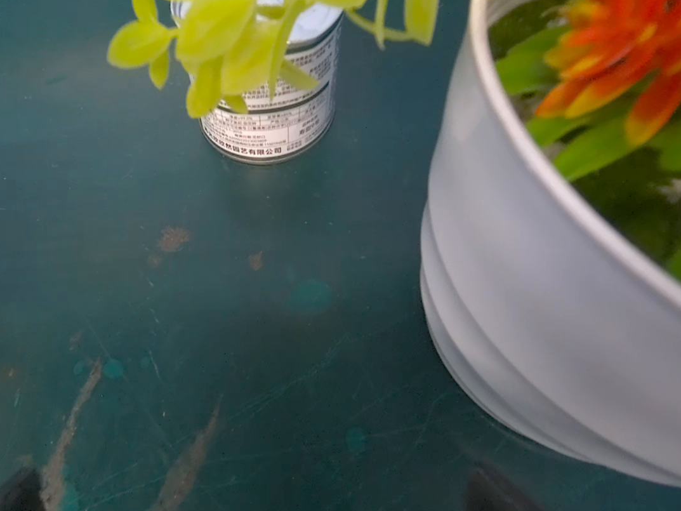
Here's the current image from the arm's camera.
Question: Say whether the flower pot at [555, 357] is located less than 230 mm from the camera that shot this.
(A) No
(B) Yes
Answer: B

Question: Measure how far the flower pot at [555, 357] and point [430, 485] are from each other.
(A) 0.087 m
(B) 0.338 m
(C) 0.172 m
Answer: A

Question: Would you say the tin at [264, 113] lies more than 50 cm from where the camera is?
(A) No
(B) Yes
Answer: A

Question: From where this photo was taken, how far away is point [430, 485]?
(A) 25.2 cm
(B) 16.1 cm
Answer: B

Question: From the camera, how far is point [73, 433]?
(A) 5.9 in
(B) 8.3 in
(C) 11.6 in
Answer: A

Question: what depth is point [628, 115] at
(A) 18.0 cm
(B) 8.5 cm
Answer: B

